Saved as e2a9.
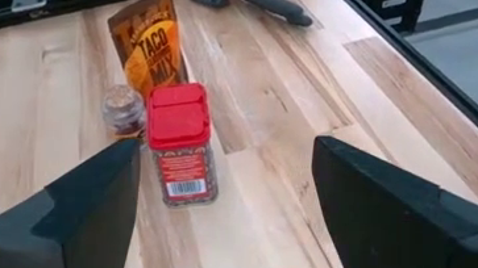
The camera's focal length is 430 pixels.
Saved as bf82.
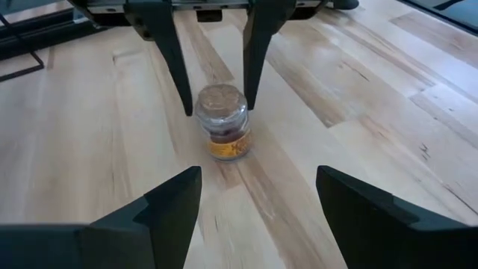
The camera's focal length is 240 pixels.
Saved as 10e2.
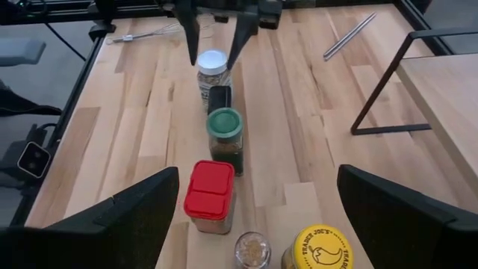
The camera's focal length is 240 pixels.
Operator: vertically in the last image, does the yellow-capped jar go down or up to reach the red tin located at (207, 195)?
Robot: Up
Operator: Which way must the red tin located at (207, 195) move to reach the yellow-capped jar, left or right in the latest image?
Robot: Right
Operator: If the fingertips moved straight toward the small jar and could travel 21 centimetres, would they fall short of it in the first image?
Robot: Yes
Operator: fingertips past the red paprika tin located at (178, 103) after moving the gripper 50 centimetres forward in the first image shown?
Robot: Yes
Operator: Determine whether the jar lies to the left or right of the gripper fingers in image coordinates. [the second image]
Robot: Left
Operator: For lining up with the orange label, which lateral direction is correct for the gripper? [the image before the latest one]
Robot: Left
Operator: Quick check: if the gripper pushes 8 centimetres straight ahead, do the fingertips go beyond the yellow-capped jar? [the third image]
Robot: Yes
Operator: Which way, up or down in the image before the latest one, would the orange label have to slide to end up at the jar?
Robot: Up
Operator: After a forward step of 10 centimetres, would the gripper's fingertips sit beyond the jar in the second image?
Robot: Yes
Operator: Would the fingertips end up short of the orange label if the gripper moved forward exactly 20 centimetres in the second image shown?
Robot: No
